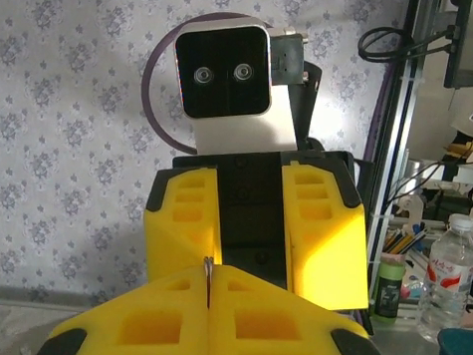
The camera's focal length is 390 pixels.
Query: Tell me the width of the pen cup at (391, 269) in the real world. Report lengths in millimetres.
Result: about 46 millimetres
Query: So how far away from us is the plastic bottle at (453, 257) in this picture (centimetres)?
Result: about 63.9 centimetres
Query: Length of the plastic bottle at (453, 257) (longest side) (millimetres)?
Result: about 227 millimetres
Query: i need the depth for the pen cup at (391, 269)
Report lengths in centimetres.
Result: about 70.5 centimetres
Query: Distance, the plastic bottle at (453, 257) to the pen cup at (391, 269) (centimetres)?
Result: about 10.5 centimetres
